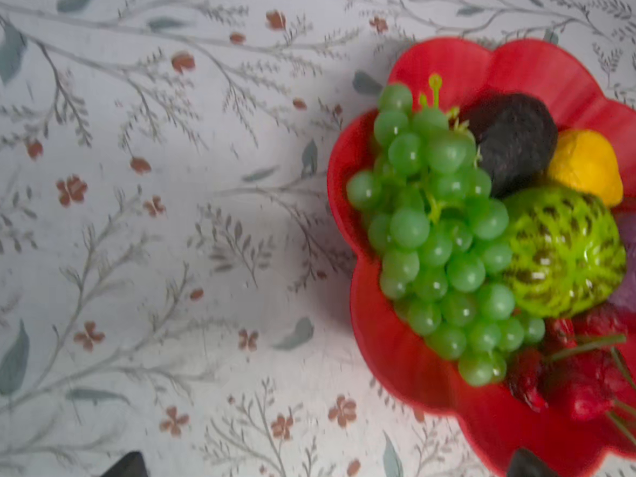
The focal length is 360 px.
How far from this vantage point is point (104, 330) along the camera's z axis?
0.20m

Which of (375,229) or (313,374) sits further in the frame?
(313,374)

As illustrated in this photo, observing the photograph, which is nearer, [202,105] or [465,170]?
[465,170]

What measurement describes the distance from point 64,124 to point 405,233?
0.21 m

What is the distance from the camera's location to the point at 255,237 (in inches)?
8.96

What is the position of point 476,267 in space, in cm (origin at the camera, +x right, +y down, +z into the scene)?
(7.9, 1.4, 18.0)

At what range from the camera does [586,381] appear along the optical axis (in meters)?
0.18

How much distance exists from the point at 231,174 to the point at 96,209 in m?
0.08

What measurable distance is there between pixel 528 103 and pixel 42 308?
11.60 inches

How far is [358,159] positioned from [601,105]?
183 mm

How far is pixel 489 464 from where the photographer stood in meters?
0.16

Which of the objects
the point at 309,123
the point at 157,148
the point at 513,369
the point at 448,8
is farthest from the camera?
the point at 448,8

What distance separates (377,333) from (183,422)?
0.371 feet

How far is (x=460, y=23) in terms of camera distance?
313mm

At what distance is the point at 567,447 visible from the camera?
0.18 m

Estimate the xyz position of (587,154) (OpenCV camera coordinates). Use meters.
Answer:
(0.166, -0.047, 0.224)

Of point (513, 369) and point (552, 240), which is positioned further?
point (513, 369)

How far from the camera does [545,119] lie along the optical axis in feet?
0.72

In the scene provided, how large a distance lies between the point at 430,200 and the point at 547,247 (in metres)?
0.06

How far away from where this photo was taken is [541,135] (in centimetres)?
21.7

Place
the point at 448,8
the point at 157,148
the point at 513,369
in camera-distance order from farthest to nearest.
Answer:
the point at 448,8 > the point at 157,148 > the point at 513,369

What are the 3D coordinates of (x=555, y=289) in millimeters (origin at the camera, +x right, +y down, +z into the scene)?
(126, 26, 188)

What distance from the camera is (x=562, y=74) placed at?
0.25m
